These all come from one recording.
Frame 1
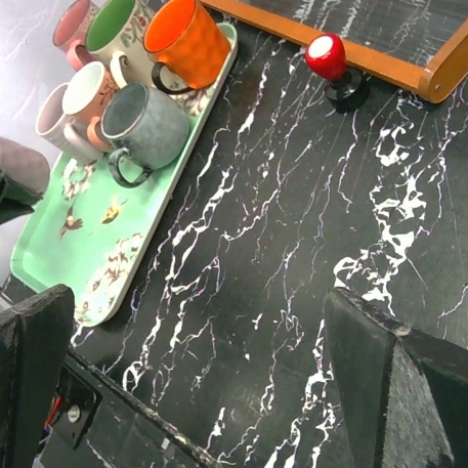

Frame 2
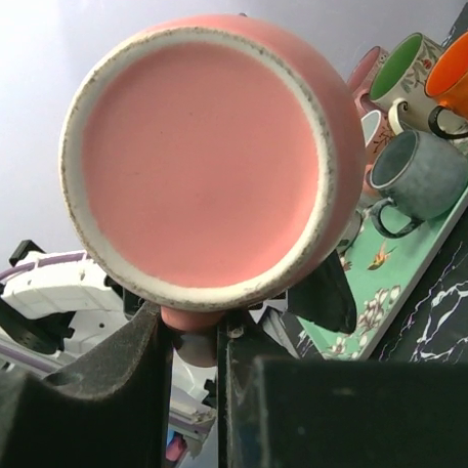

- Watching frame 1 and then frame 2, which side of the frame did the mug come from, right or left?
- left
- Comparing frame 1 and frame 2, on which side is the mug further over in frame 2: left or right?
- right
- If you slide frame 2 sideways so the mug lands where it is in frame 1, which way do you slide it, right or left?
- left
